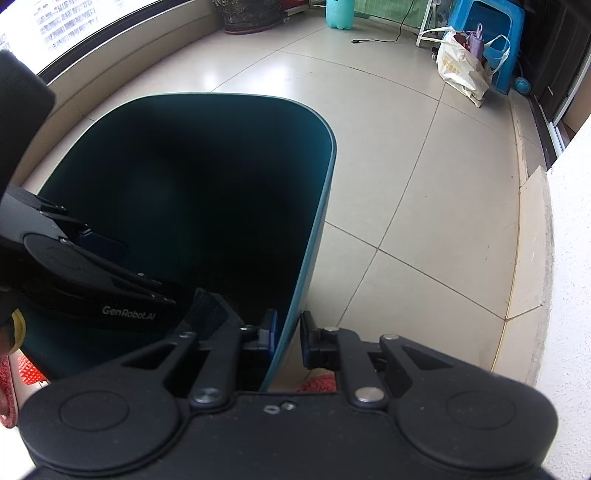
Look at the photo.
Now determine: pixel column 347, row 192 or pixel column 430, row 140, which is farther from the camera?
=> Pixel column 430, row 140 is farther.
Please report how much more distance separates the camera from pixel column 448, row 292 than from pixel column 119, row 209.
=> About 18.4 cm further away.
Guess how far pixel column 138, row 220 is from the lens.
=> 23.3 cm, roughly.
Camera distance of pixel column 359, row 294?
=> It's about 39.7 cm away.
need distance pixel column 146, row 65 to pixel column 448, row 292
=> Just about 121.0 cm.
How far do you reckon pixel column 119, row 209 is from pixel column 430, row 140?
=> Around 64.2 cm, point to point.
If I'm looking through this camera, how far away is pixel column 146, row 65?
=> 76.9 cm or so.
